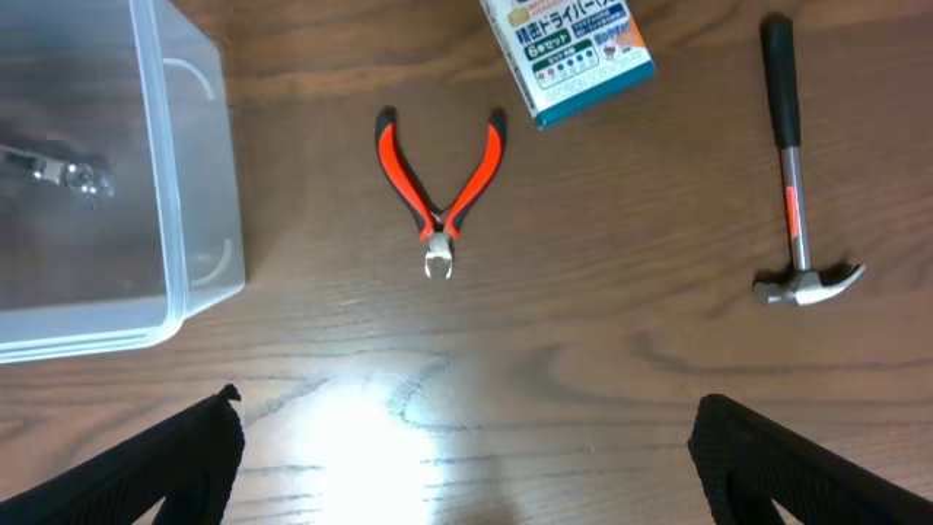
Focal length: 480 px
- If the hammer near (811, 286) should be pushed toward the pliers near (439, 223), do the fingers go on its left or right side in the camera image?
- Right.
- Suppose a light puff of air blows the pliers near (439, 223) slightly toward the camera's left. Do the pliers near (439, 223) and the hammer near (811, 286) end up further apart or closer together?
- Further apart.
